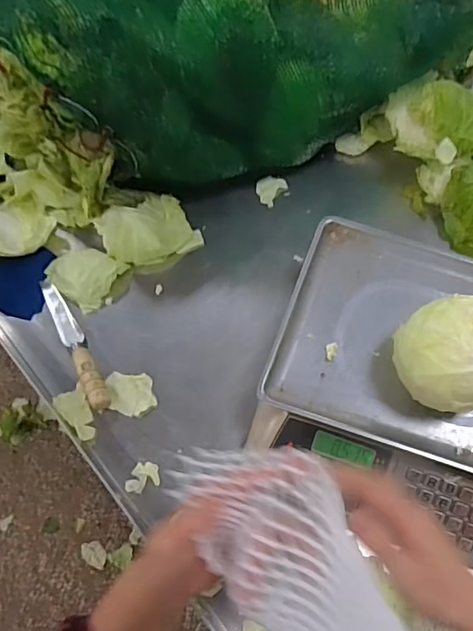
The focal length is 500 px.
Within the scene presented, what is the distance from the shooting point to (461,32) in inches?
28.11

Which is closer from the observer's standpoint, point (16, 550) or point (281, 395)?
point (281, 395)

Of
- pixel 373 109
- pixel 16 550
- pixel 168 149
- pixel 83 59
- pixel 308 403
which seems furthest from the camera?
pixel 16 550

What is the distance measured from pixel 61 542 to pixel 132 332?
0.81 meters

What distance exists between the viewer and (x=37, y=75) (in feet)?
2.06

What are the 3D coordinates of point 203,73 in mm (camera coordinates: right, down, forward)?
(-29, -260, 639)

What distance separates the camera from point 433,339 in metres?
0.45

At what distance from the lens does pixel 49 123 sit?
0.69m

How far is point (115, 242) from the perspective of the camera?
71.5cm

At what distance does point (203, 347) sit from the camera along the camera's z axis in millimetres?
677

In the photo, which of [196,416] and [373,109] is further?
[373,109]

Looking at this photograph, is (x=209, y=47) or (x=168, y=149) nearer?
(x=209, y=47)

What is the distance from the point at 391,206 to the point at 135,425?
46.9 centimetres

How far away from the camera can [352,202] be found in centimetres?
75.4

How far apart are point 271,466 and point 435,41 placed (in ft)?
2.07

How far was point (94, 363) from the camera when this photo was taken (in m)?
0.66

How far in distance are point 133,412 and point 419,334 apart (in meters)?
0.36

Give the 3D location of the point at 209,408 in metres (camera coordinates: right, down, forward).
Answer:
(-0.032, 0.123, 0.637)

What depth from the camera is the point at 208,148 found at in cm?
68.6

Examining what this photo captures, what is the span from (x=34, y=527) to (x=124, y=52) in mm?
1066

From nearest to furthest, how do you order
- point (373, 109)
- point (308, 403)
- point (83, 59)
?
point (308, 403) → point (83, 59) → point (373, 109)

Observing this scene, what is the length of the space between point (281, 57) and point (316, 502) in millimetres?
530

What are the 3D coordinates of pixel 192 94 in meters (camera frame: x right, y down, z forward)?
(-0.043, -0.245, 0.657)
